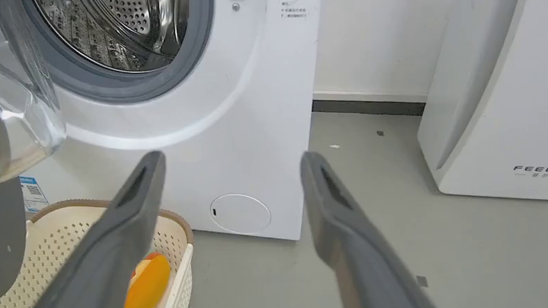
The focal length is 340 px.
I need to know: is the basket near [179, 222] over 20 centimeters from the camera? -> Yes
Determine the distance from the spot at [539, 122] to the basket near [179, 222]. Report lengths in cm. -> 64.2
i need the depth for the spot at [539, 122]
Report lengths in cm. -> 64.7
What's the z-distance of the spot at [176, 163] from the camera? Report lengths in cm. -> 56.3
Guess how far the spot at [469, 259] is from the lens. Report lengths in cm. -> 67.9
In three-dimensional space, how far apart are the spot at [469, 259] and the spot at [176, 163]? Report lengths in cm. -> 56.1
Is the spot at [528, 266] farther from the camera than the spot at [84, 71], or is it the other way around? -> spot at [528, 266]
